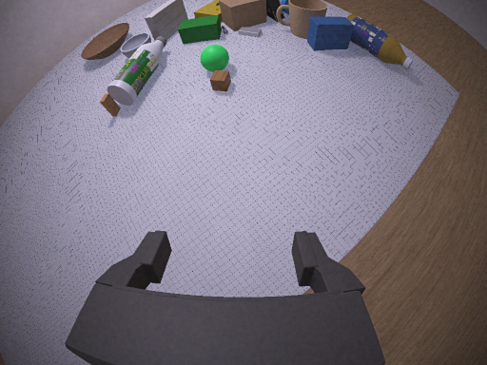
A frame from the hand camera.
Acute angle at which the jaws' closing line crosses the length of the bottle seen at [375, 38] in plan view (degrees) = 51
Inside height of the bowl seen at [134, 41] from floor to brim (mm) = 39
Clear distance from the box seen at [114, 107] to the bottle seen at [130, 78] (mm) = 8
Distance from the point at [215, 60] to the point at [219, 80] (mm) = 47
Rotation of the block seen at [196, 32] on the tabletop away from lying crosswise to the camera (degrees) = 2
